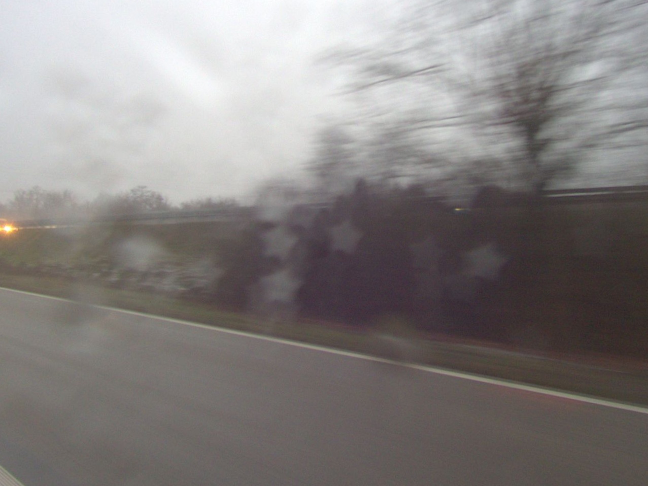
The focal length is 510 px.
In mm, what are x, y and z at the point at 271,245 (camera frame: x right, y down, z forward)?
(-1429, 56, 13891)

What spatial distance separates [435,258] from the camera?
1106 centimetres

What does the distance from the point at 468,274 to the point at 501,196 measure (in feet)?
6.94

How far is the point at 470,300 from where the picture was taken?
33.8 ft

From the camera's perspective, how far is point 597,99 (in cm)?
896

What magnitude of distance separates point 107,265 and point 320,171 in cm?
1970

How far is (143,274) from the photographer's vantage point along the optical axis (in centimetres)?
2780

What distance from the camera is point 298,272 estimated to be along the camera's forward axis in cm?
1295

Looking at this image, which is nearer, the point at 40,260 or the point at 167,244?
the point at 167,244

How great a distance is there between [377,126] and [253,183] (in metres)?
4.22

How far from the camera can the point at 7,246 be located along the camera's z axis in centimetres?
4576

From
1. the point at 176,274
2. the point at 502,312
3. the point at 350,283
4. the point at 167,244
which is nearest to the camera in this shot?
the point at 502,312

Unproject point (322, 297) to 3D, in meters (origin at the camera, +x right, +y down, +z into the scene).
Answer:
(-0.02, 1.28, 12.32)

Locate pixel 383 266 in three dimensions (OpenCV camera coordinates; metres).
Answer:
(1.32, 0.50, 11.36)

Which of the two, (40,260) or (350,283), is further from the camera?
(40,260)

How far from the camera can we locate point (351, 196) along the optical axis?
13504 millimetres

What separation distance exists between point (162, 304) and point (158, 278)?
12410 mm

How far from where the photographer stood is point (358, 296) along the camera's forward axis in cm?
1173

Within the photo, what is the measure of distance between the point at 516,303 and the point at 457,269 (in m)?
1.78

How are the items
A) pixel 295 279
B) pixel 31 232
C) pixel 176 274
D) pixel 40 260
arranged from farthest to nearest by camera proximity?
pixel 31 232
pixel 40 260
pixel 176 274
pixel 295 279

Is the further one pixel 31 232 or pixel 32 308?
pixel 31 232

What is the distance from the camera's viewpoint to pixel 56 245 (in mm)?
39382

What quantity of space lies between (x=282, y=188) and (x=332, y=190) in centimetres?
162
